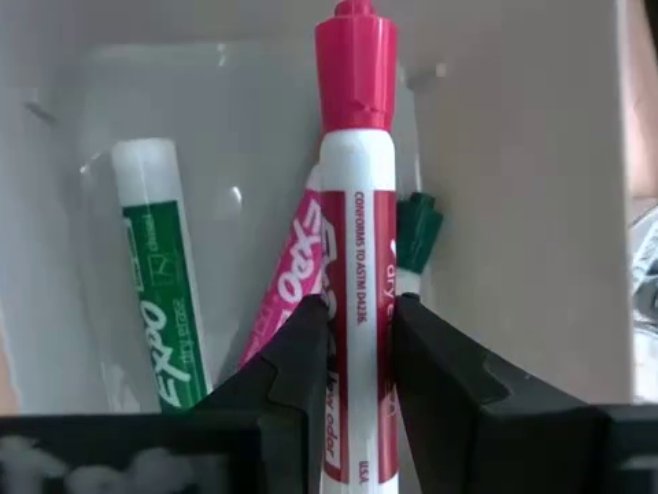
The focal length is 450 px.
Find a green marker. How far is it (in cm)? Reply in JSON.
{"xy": [144, 157], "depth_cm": 13.4}
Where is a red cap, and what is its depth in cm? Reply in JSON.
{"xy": [355, 39], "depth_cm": 8.6}
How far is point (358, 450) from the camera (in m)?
0.093
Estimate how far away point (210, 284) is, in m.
0.153
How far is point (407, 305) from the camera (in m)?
0.103
